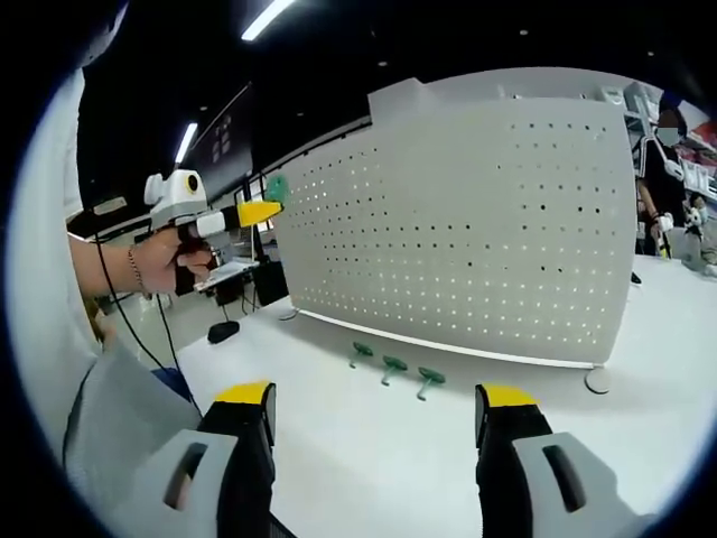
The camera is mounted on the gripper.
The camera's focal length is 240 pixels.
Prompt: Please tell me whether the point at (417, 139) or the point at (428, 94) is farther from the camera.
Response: The point at (428, 94)

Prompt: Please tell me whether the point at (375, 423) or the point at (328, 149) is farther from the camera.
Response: The point at (328, 149)

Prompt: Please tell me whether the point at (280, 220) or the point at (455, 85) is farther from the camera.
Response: The point at (455, 85)

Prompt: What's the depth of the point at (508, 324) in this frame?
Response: Around 29.9 cm

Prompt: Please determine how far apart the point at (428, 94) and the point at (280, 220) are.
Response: Around 285.3 cm

